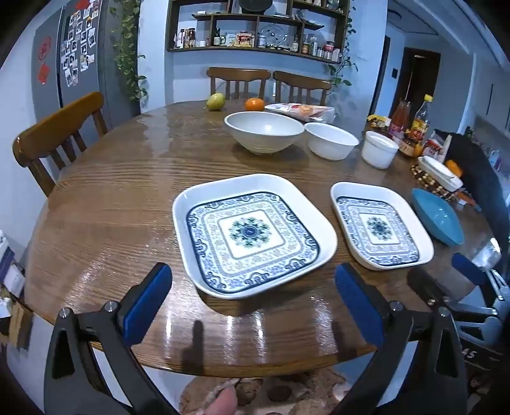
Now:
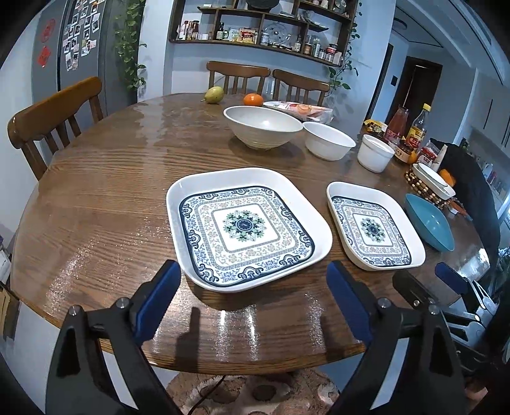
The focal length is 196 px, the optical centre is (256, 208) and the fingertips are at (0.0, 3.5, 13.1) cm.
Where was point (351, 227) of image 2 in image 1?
[357, 227]
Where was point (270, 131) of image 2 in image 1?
[271, 136]
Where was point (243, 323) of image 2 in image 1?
[250, 327]
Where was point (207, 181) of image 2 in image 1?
[212, 190]
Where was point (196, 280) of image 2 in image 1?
[203, 288]
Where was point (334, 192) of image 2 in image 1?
[338, 192]
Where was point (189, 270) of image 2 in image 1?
[196, 279]
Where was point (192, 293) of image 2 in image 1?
[201, 301]
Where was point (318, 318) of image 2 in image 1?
[325, 320]
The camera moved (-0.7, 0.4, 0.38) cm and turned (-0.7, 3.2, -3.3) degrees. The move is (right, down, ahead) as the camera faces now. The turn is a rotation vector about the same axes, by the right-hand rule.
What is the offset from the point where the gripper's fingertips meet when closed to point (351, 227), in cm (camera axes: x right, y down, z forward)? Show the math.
Same point in image 1: (357, 227)
Lens distortion: too large to triangulate
Depth by eye ≈ 22.4 cm
Right of the camera ≈ 12.0 cm
Down from the camera ≈ 2.4 cm
Offset = (right, down, depth) − fingertips = (12.0, 2.4, 22.4) − (0.0, 3.5, 13.1) = (12.0, -1.1, 9.3) cm
Is that point where the fingertips would close? no
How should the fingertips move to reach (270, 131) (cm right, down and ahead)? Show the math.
Same point in image 1: (271, 136)
Lens distortion: small
Without the rotation = (271, 136) rotated by (0.7, -3.2, 3.3) degrees = (264, 134)
Disparity in x = 264 − 270 = -6 px, too small to triangulate
Depth by eye ≈ 26.6 cm
Right of the camera ≈ 2.0 cm
Down from the camera ≈ -11.1 cm
Offset = (right, down, depth) − fingertips = (2.0, -11.1, 26.6) − (0.0, 3.5, 13.1) = (2.0, -14.6, 13.5) cm
Is that point where the fingertips would close? no
